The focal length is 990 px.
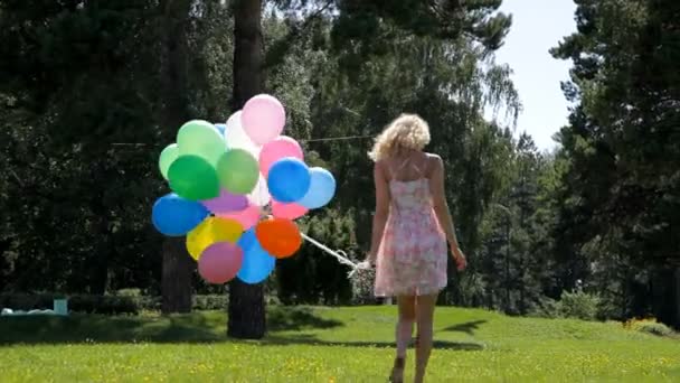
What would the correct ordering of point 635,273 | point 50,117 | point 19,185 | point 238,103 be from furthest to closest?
1. point 635,273
2. point 19,185
3. point 50,117
4. point 238,103

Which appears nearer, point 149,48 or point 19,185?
point 149,48

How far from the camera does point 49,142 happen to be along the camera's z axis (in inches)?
855

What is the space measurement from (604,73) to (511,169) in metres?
13.1

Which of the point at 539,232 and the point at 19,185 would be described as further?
the point at 539,232

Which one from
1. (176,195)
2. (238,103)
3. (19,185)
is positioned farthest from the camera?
(19,185)

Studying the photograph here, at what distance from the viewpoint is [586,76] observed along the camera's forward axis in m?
39.2

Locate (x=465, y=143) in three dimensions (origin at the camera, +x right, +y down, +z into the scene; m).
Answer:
(4.91, -1.85, 38.69)

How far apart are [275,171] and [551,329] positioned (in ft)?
64.1

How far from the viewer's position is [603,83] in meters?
26.0

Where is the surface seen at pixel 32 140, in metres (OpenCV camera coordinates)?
(-11.03, -1.83, 35.62)

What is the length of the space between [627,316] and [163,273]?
5084cm

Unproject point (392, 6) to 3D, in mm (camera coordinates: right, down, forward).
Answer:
(1009, -3591, 19234)

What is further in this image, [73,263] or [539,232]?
[539,232]

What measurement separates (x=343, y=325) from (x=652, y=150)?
9048mm

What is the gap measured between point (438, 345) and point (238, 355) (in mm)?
10258

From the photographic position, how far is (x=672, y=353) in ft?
59.9

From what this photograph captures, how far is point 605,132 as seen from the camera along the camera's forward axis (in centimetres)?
2680

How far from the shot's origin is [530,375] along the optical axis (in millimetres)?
9242

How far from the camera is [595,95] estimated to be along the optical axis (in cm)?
2606

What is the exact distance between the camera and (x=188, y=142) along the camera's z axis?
9680 mm

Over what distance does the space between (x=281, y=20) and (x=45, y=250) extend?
2286cm

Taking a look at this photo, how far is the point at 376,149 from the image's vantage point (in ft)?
23.5
